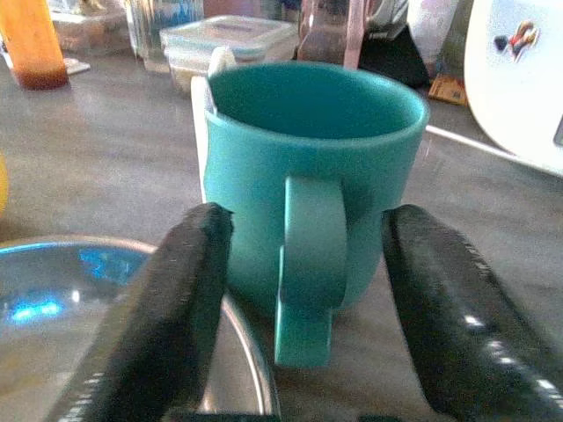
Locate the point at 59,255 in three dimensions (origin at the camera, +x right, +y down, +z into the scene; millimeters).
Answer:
(-89, 20, 143)

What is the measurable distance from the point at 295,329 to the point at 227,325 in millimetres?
33

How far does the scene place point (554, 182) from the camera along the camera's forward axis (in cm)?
27.2

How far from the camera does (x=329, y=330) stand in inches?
3.63

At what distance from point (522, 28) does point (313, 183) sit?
0.916 feet

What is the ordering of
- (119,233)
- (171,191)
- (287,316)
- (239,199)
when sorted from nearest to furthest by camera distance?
(287,316)
(239,199)
(119,233)
(171,191)

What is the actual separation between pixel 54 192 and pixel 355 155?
0.208 metres

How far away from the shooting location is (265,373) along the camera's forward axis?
10.7 cm

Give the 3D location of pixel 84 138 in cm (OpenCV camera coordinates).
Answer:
(-16.0, -5.5, 29.0)

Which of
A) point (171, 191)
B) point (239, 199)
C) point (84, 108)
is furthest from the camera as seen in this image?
point (84, 108)

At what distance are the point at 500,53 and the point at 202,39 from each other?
0.856ft

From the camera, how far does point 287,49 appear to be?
1.301ft

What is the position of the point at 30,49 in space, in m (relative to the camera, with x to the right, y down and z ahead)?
(-0.247, -0.154, 0.351)

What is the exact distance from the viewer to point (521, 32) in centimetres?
27.2

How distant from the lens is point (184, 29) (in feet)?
1.237

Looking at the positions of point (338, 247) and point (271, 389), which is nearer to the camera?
point (338, 247)

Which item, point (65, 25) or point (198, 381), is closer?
point (198, 381)

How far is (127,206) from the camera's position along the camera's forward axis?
217mm

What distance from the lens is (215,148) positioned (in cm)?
11.4

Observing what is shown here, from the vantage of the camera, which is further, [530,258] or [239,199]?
[530,258]

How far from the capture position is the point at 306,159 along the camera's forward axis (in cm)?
9.9

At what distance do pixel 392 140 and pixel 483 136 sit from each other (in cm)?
28.3

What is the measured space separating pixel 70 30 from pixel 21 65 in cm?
13.5
